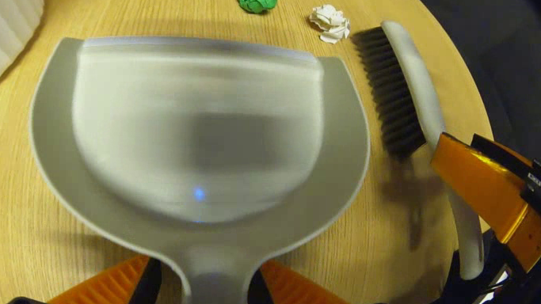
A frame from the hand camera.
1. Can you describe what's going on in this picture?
A robot gripper with orange parts is over a wooden surface, with a large grey dustpan in front of it, a dark-bristled brush on the right, and small green and white crumpled pieces near the top.
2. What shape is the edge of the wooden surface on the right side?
It is curved, like part of a rounded tabletop.
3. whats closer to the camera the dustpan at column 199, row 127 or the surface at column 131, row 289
surface at column 131, row 289
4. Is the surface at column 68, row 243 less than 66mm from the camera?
no
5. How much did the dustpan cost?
I can't tell its price from the photo.
